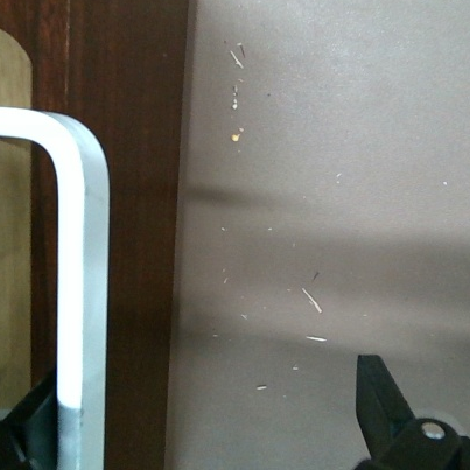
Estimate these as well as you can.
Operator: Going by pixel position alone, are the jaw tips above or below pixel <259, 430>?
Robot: above
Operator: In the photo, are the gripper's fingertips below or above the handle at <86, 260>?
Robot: below
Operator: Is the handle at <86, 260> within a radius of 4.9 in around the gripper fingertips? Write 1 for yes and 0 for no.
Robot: 1
